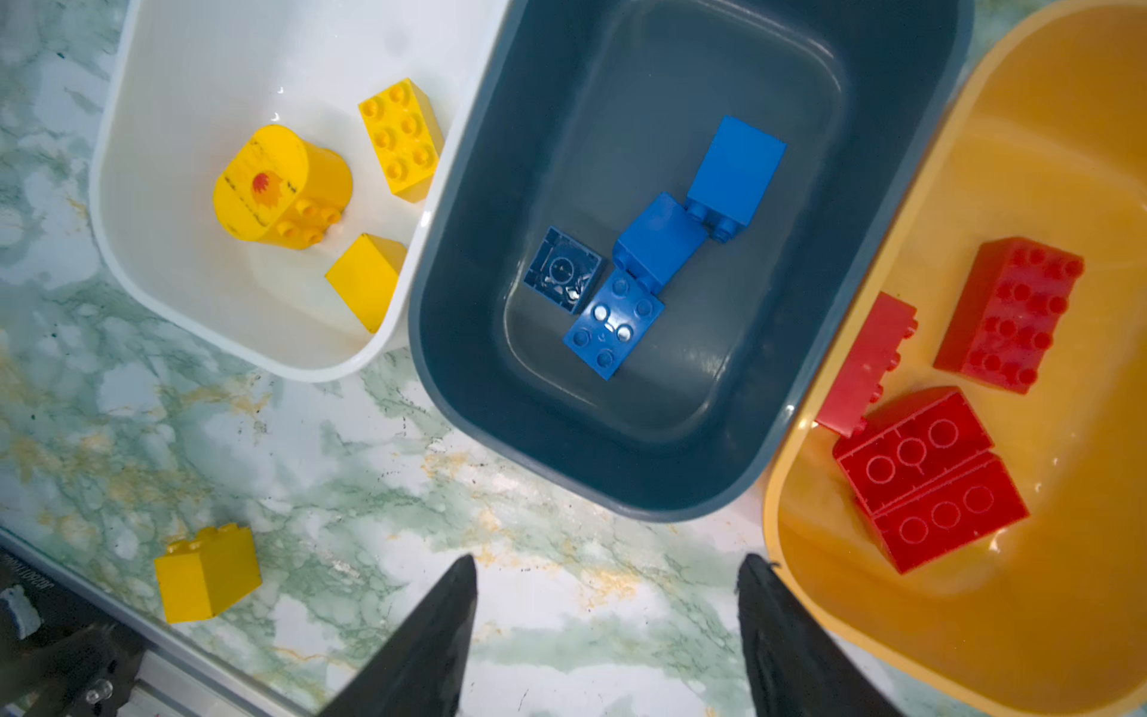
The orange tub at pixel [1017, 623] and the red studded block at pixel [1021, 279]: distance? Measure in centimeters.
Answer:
15.3cm
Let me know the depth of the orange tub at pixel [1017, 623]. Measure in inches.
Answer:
7.5in
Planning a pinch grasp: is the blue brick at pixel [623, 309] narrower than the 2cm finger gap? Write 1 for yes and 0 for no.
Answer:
0
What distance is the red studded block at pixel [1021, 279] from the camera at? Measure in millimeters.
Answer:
185mm
